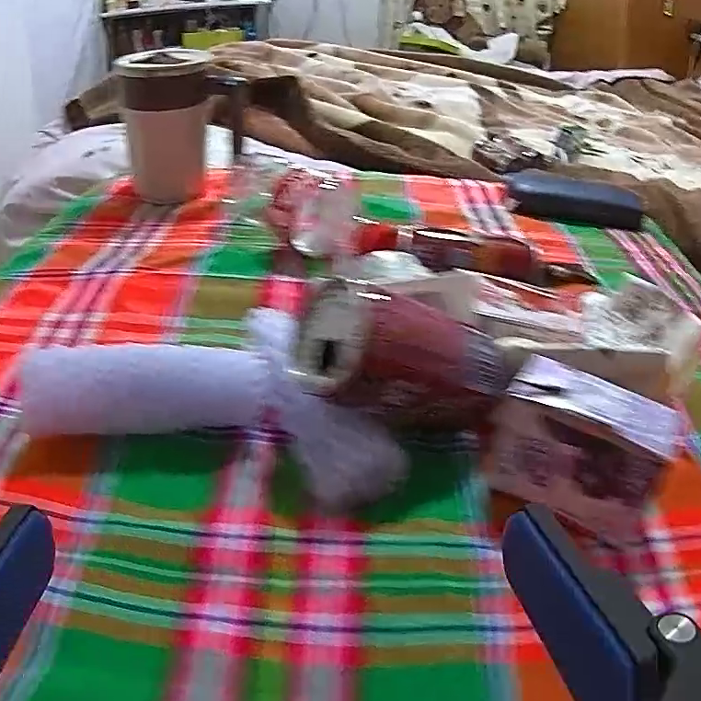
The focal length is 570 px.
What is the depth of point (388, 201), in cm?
48.5
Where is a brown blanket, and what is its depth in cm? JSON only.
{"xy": [683, 153], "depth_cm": 100.9}
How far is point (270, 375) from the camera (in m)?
0.25
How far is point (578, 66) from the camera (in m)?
2.07
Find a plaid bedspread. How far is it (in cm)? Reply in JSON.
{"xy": [244, 693], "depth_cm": 15.6}
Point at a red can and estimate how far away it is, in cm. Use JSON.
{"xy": [392, 356], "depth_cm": 20.3}
